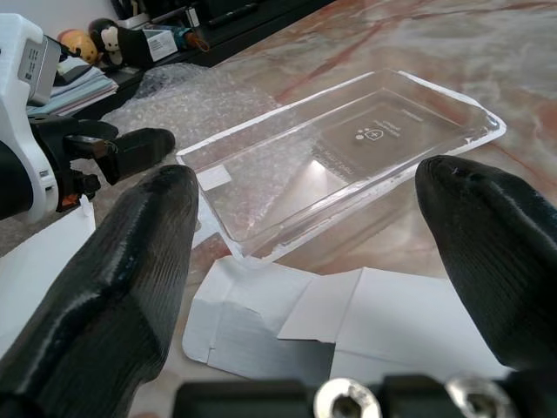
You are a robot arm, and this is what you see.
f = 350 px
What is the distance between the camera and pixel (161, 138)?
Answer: approximately 0.269 m
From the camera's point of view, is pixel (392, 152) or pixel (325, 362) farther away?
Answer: pixel (392, 152)
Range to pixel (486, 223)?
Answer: approximately 0.067 m
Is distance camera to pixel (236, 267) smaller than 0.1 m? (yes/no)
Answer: no
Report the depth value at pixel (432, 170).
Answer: approximately 0.090 m
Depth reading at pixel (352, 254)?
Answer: approximately 0.167 m
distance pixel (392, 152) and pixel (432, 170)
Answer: approximately 0.129 m
